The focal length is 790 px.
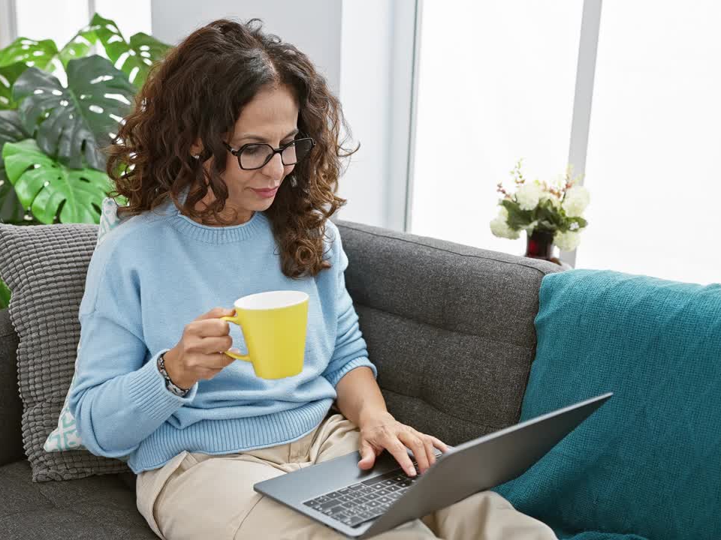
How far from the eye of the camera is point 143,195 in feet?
4.60

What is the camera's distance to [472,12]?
2.42 m

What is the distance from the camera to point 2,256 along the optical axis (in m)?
1.55

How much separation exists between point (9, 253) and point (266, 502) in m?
0.77

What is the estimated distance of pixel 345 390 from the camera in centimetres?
151

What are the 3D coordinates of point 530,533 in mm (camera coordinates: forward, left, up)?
(1151, -243, -378)

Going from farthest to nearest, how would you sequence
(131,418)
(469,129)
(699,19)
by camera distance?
(469,129) > (699,19) > (131,418)

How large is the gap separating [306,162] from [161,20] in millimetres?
1385

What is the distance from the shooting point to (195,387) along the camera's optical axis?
120 cm

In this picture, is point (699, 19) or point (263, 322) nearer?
point (263, 322)

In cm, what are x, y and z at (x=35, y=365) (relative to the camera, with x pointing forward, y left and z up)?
(147, 61, -18)

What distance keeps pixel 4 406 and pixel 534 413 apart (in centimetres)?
100

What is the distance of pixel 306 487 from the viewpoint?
1.18m

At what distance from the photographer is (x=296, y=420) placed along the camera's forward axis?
1398 millimetres

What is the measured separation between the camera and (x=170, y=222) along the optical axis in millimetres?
1386

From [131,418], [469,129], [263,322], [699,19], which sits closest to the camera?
[263,322]

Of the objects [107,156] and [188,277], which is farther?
[107,156]

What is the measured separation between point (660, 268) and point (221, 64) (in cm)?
137

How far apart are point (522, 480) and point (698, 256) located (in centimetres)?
94

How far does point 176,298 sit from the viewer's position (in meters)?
1.33

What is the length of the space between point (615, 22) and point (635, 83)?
168 millimetres

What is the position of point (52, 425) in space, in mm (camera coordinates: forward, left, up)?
(1460, 577, -292)

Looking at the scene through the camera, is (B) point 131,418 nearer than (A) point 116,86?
Yes
